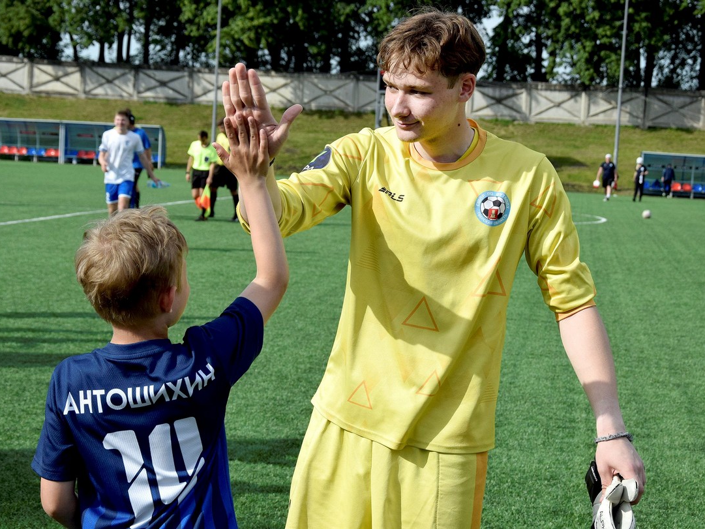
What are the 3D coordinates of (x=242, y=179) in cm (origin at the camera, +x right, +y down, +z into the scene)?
(-27, -21, 205)

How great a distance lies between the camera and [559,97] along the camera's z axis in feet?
166

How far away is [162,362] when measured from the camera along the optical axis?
2.03 meters

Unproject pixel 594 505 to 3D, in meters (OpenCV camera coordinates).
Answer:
(0.60, 0.60, 2.04)

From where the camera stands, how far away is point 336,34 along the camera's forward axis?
56944 mm

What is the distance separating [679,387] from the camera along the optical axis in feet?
21.0

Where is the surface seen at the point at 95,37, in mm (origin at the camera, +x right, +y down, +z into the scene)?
(-17347, -15323, 55310)

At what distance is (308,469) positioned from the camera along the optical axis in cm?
244

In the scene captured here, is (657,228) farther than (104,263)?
Yes

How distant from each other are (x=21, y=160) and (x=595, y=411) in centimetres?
4313

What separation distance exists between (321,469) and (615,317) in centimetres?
731

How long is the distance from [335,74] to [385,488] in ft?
170

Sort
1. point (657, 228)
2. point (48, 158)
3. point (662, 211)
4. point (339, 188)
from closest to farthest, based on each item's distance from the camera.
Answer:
point (339, 188) < point (657, 228) < point (662, 211) < point (48, 158)

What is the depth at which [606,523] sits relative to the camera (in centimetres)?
188

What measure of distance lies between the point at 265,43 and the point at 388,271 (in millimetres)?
53828

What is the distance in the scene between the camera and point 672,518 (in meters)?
4.12

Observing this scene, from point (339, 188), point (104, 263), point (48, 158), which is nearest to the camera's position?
point (104, 263)

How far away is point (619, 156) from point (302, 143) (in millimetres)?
17670

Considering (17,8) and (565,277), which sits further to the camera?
(17,8)

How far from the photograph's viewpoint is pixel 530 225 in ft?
7.87

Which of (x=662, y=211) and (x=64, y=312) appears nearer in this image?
(x=64, y=312)

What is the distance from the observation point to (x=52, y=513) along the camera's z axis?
82.3 inches

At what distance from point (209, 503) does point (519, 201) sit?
1.19m
